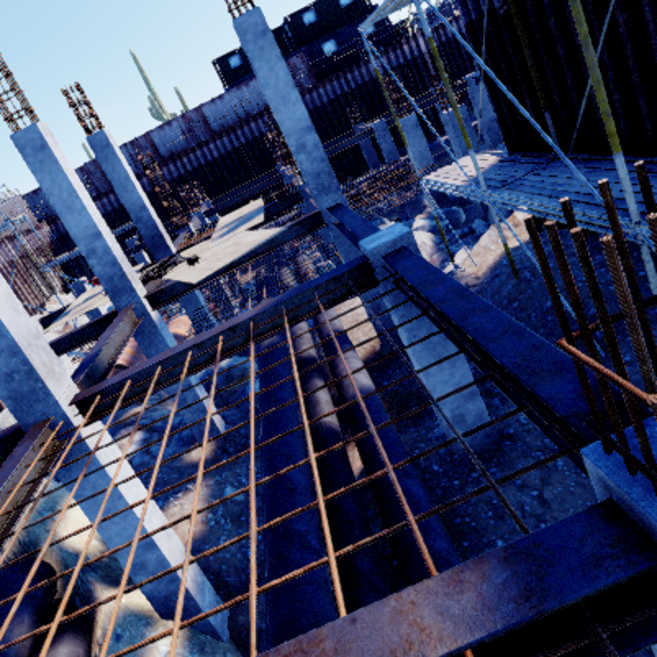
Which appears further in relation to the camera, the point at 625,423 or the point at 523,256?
the point at 523,256

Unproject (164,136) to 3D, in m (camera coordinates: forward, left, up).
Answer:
(34.69, 11.42, 13.41)

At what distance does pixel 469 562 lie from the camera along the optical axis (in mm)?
2363

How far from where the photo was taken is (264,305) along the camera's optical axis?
6.90 meters

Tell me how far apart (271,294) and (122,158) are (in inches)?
241

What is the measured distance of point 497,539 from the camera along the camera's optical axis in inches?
258

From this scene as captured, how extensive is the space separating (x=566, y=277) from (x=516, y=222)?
12.7m

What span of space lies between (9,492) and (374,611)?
191 inches

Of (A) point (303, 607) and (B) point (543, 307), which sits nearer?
(A) point (303, 607)

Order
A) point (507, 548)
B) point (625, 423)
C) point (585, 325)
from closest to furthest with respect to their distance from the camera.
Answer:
point (585, 325)
point (507, 548)
point (625, 423)

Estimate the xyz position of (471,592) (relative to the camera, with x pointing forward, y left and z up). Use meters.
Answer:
(2.24, -0.56, -1.04)

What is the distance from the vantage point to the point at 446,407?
7.45m

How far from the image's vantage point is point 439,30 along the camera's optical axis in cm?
3640

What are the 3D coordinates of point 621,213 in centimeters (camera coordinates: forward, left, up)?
(667, -360, 146)

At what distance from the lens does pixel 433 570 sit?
2530mm

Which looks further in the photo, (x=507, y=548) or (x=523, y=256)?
(x=523, y=256)

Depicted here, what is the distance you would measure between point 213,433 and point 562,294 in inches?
322

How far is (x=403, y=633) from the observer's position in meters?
2.21

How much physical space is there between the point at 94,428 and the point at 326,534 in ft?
17.4

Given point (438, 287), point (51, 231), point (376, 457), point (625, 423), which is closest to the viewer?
point (625, 423)

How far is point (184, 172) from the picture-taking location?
33465 millimetres

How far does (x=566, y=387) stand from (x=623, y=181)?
3.98 meters

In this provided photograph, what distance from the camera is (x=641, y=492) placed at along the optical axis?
214 cm
